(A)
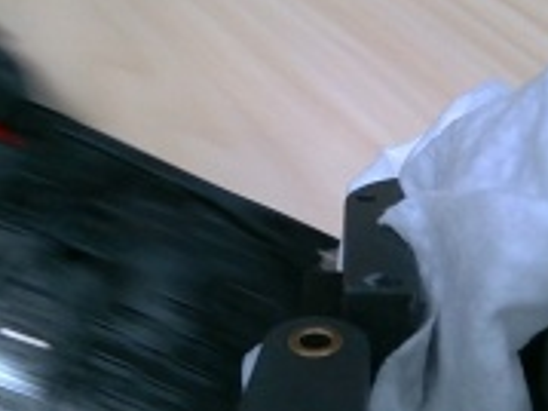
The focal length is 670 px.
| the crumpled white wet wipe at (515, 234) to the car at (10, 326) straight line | 9cm |
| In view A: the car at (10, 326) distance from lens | 12cm |
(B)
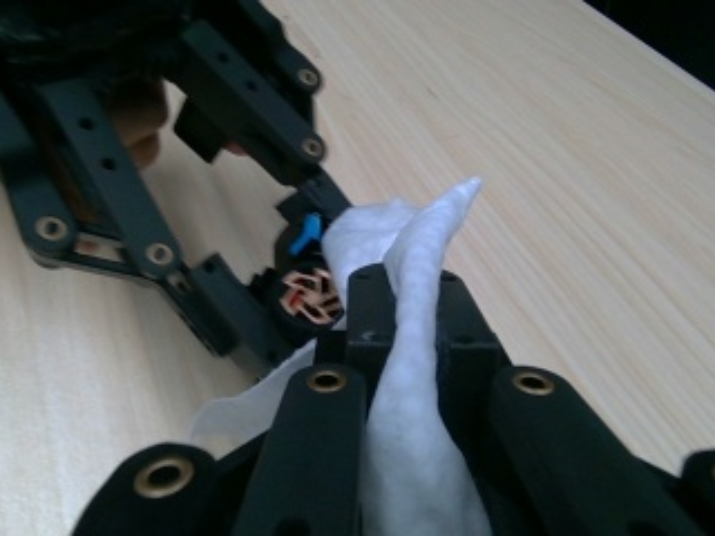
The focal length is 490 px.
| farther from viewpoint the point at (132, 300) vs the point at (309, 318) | the point at (132, 300) |
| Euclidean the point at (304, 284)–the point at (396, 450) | 5cm |
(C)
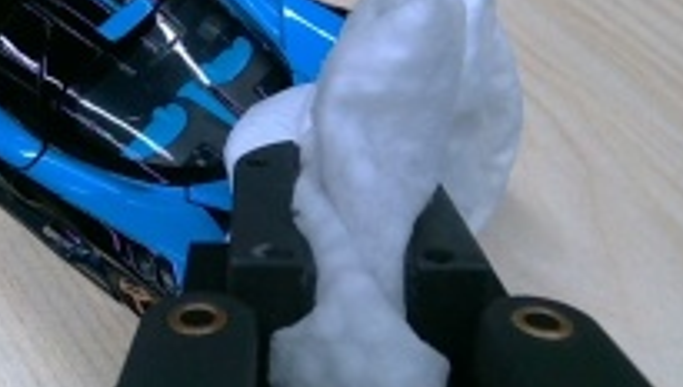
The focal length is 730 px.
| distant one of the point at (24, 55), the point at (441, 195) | the point at (24, 55) |
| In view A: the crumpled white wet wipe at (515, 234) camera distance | 8cm |
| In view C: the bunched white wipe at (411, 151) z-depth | 9cm |
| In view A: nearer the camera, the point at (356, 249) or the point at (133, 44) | the point at (356, 249) |
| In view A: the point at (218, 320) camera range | 11cm |
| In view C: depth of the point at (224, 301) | 7cm |
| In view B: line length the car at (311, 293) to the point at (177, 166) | 15cm |
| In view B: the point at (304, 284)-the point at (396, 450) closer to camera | the point at (396, 450) |
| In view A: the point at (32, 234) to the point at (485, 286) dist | 8cm |
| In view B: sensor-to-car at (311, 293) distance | 11cm |
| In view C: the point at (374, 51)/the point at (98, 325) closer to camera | the point at (374, 51) |
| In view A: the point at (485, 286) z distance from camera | 8cm |
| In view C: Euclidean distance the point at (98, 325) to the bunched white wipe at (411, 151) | 7cm |
